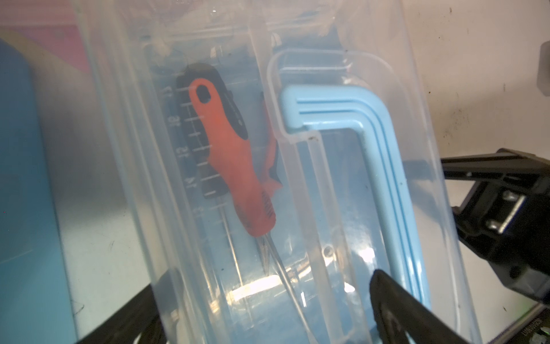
[request] For this image, determine the depth of the spot at (91, 286).
(a) 83 millimetres
(b) 310 millimetres
(c) 597 millimetres
(d) 161 millimetres
[reply] d
[request] What's the depth to the spot at (51, 215)?
(a) 276 millimetres
(b) 81 millimetres
(c) 150 millimetres
(d) 509 millimetres
[reply] c
[request] Distance of the spot at (398, 303) from camera < 100 millimetres?
(a) Yes
(b) No
[reply] a
[request] The spot at (66, 191) vs the spot at (465, 84), which is nearer the lens?
(a) the spot at (465, 84)
(b) the spot at (66, 191)
[reply] b
[request] How far are the spot at (354, 126) and the spot at (51, 215) from each other?
(a) 808 millimetres
(b) 429 millimetres
(c) 227 millimetres
[reply] c
[request] please estimate depth for the spot at (354, 126)
(a) 57 millimetres
(b) 96 millimetres
[reply] b
